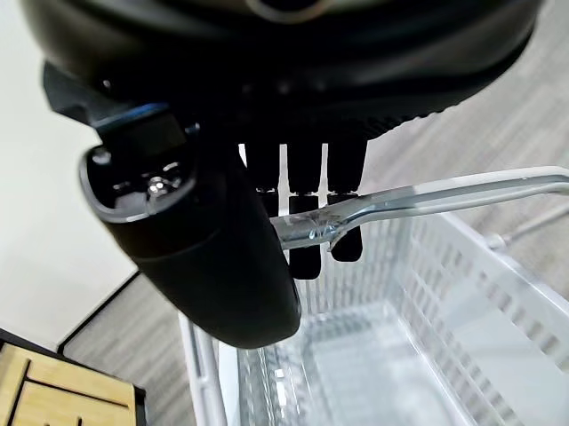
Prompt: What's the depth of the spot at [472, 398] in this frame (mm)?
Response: 279 mm

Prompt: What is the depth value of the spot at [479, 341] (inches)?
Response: 10.3 in

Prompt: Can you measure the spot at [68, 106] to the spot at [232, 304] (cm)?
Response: 5.4 cm

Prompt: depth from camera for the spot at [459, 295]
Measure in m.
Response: 0.280 m

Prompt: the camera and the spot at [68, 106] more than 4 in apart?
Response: no

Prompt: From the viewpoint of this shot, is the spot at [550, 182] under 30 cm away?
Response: yes

